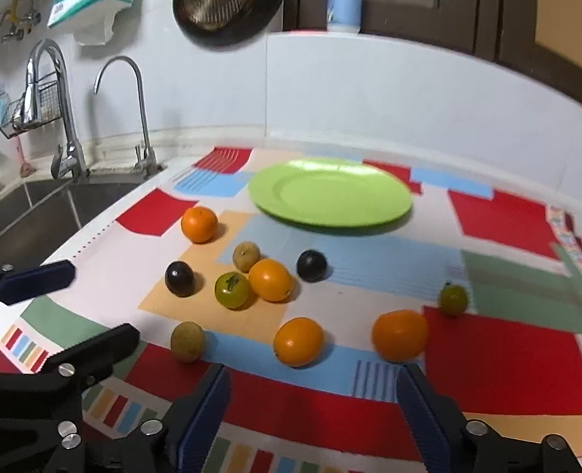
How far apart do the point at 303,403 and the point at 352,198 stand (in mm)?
290

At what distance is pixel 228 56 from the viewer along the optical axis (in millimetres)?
489

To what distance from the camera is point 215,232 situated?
315 millimetres

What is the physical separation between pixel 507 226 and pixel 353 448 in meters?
0.40

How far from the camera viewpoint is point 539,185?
16.55 inches

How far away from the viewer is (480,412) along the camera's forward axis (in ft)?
0.48

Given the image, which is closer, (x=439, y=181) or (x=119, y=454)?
(x=119, y=454)

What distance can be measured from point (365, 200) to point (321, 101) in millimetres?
223

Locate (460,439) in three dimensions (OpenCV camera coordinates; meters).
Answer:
(0.046, 0.054, 0.058)

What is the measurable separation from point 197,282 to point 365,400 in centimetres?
17.5

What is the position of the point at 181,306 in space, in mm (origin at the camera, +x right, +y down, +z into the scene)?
(-93, 56, 236)

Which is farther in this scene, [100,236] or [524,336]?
[100,236]

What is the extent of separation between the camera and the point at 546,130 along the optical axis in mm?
370

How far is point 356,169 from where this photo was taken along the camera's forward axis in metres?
0.46

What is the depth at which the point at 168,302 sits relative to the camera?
24.0 cm

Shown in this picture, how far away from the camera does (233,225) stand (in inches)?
13.58

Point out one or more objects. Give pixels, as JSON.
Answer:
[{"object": "steel sink", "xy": [31, 223]}]

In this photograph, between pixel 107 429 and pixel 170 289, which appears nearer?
pixel 107 429
